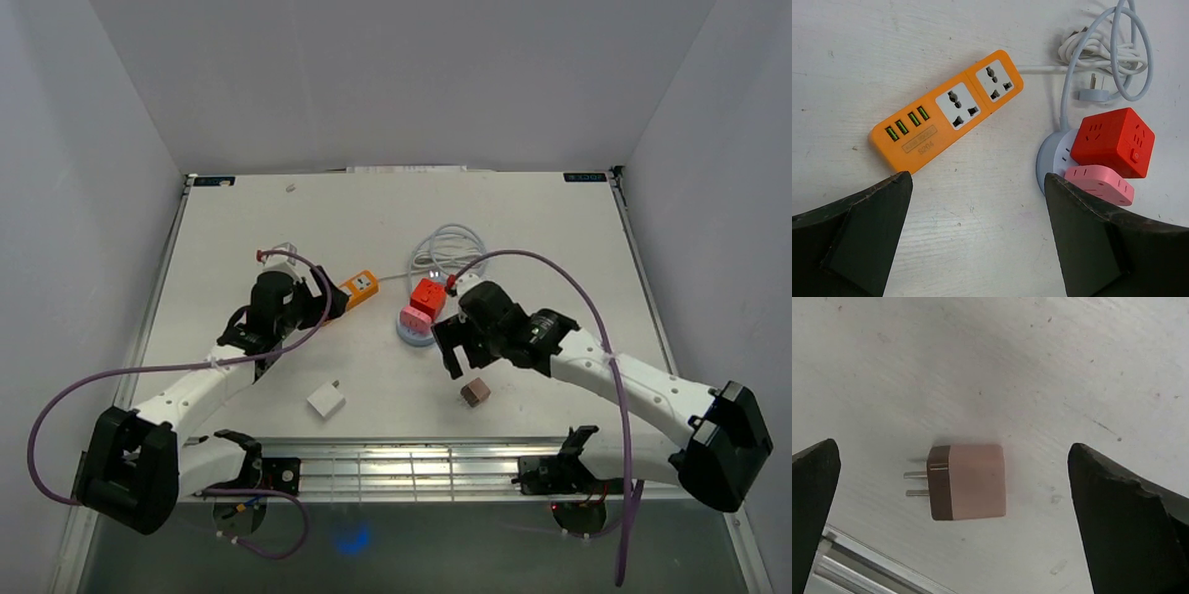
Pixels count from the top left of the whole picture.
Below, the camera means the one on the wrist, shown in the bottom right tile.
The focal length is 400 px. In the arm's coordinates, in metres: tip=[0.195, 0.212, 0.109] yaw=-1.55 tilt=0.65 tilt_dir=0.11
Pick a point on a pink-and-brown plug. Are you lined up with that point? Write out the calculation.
Pink-and-brown plug: at (967, 482)
Where the gripper would land if it went straight down: (970, 397)
Offset right in the image ~ 0.000 m
Offset up in the image ~ -0.045 m
Image right, in the arm's axes = (cos(yaw), sin(yaw)) = (cos(-1.55), sin(-1.55)) = (0.021, -1.000)
Image up, in the arm's axes = (-sin(yaw), cos(yaw)) = (1.000, 0.021)
Move = offset right * image right + offset up * image up = 0.000 * (0.021, -1.000) + (-0.045) * (1.000, 0.021) = (-0.045, -0.001) m
Target = tip + move = (0.195, 0.212) + (-0.045, -0.001) = (0.150, 0.211) m
Length of the move = sqrt((-0.045)**2 + (-0.001)**2) = 0.045 m
Lined up (within 0.02 m)? 0.045 >= 0.02, so no
